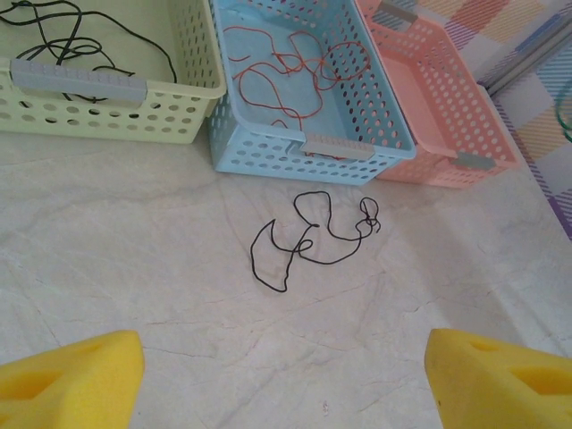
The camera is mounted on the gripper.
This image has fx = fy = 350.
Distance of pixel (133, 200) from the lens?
29.5 cm
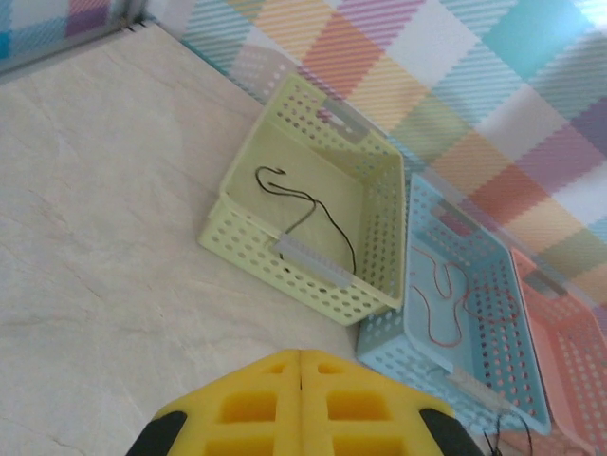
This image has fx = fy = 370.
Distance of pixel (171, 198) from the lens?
38.6 cm
